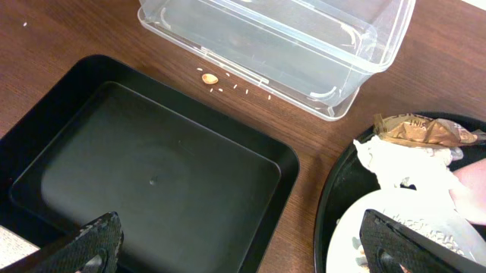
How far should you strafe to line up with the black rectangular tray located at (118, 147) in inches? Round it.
Maybe 6 inches left.
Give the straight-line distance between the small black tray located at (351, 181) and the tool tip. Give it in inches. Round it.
I estimate 9 inches.
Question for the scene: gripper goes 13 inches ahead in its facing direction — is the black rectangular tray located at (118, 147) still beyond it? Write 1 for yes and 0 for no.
0
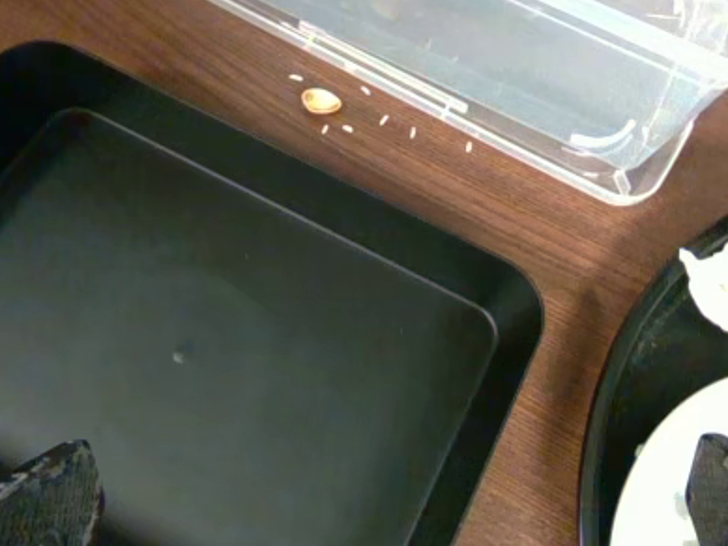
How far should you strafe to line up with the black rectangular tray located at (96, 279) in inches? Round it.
Maybe 6 inches left.
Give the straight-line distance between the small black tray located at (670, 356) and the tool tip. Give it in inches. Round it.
I estimate 9 inches.
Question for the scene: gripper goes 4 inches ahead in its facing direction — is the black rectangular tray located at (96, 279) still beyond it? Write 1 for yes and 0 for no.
1
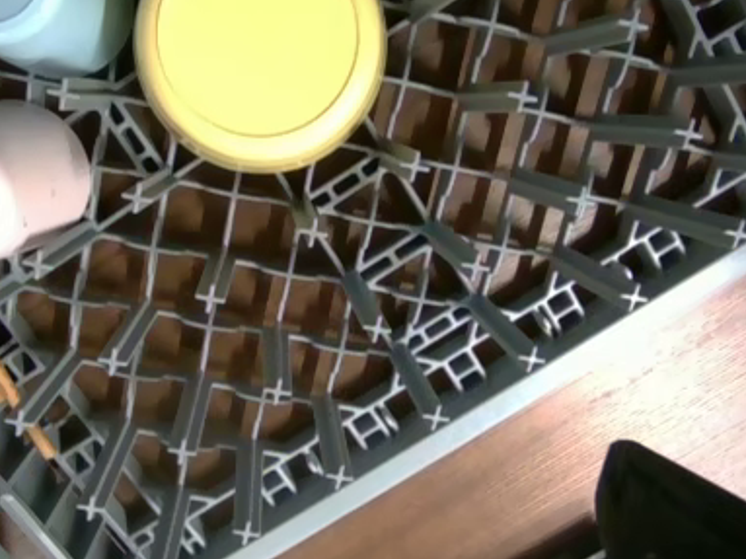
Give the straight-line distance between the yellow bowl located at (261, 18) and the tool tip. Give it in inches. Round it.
I estimate 8 inches.
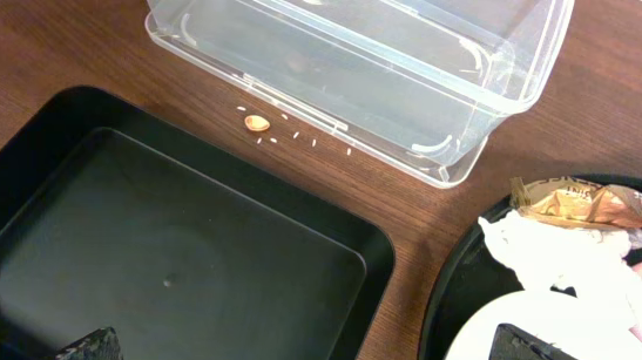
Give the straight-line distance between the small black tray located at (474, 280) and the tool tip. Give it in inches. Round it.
I estimate 9 inches.
